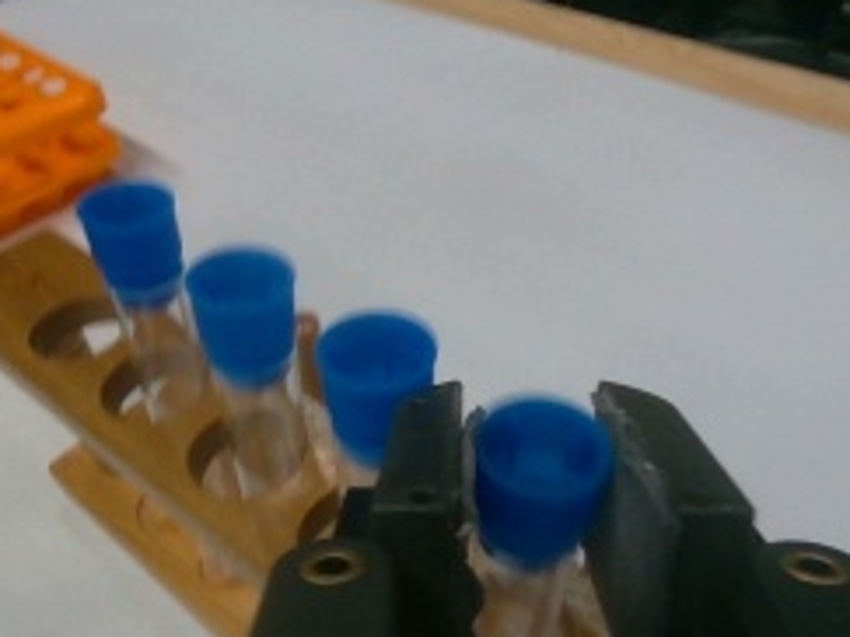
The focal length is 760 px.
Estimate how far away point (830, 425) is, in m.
0.250
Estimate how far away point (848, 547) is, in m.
0.219
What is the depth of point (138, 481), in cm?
14.5
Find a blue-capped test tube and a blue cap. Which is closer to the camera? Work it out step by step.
Blue-capped test tube: at (239, 278), depth ≈ 11.8 cm
Blue cap: at (543, 453), depth ≈ 8.7 cm
Compare the depths: 8.7 < 11.8
Answer: blue cap
